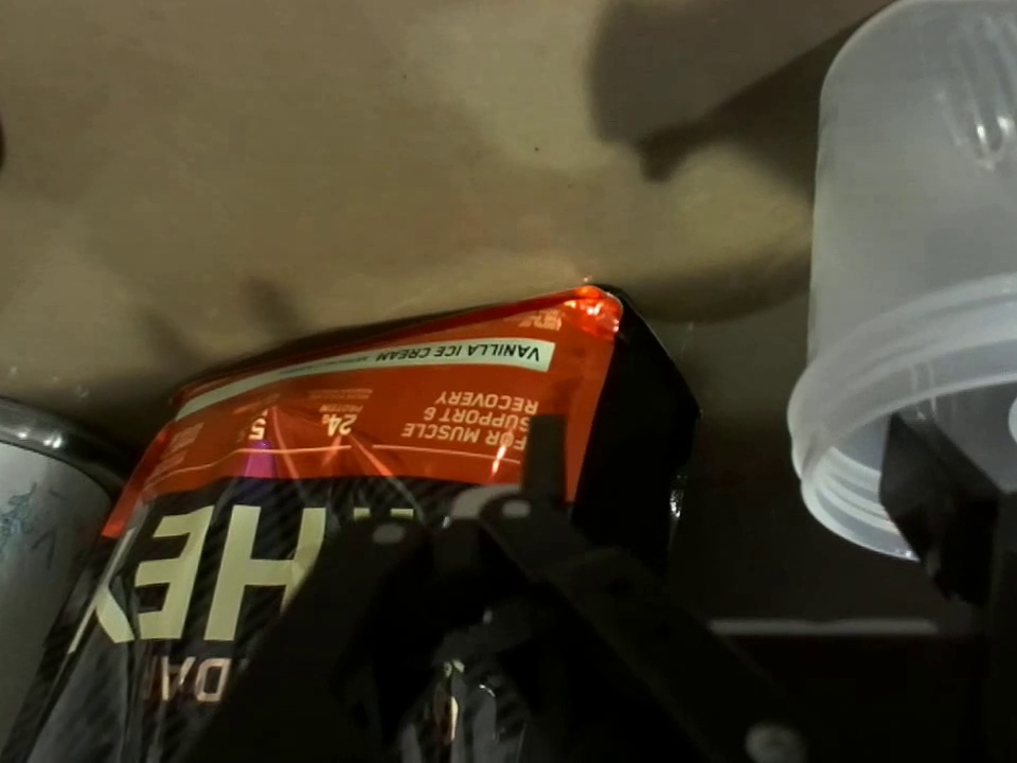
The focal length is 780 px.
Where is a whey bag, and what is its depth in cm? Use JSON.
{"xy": [342, 436], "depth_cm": 31.6}
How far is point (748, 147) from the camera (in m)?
0.262
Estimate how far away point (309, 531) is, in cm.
31.4
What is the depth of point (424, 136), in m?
0.277
